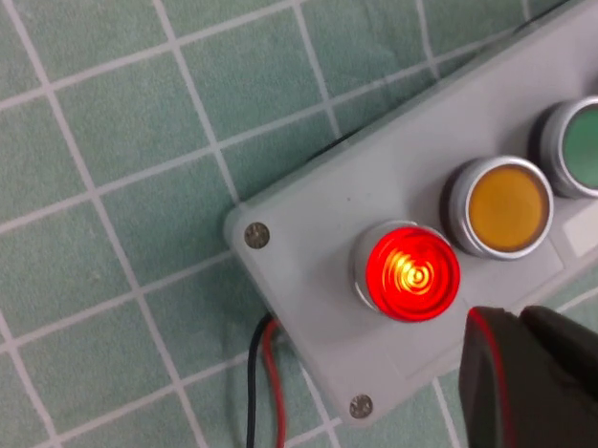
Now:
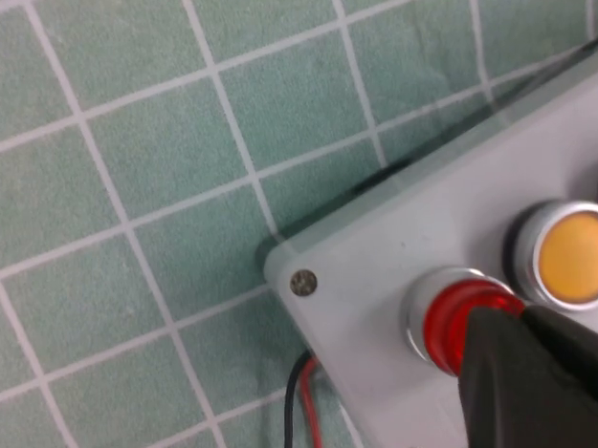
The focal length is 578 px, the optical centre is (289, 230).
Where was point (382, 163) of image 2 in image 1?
[337, 135]
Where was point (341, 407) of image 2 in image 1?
[302, 369]
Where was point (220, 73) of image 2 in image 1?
[181, 47]
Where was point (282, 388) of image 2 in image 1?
[246, 350]
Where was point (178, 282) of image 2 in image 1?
[143, 248]
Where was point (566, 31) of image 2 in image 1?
[507, 11]
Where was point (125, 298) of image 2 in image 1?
[92, 264]
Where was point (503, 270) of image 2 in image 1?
[441, 222]
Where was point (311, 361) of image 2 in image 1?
[272, 323]
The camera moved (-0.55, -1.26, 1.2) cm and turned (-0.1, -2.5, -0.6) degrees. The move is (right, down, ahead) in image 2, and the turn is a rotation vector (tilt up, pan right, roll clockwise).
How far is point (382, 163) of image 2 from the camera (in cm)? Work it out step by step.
Match in image 1: (337, 135)
Lens distortion: small
Corrected for the turn = (337, 135) rotated by (0.1, 2.5, 0.6) degrees = (364, 134)
Disparity in y = 134 − 163 = -29 px
Pixels from centre = 134 − 230 = -96 px
Depth = (focal length × move down − pixels from centre × move ahead) / disparity = (578 × (-1.26) − (-96) × 1.2) / (-29) = (-728.28 − (-115.2)) / (-29) = -613.08 / (-29) = 21.1 cm
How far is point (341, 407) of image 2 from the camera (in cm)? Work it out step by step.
Match in image 1: (302, 369)
Lens distortion: small
Corrected for the turn = (302, 369) rotated by (0.1, 2.5, 0.6) degrees = (326, 368)
Disparity in y = 368 − 407 = -39 px
Pixels from centre = 368 − 230 = 138 px
Depth = (focal length × move down − pixels from centre × move ahead) / disparity = (578 × (-1.26) − 138 × 1.2) / (-39) = (-728.28 − 165.6) / (-39) = -893.88 / (-39) = 22.9 cm
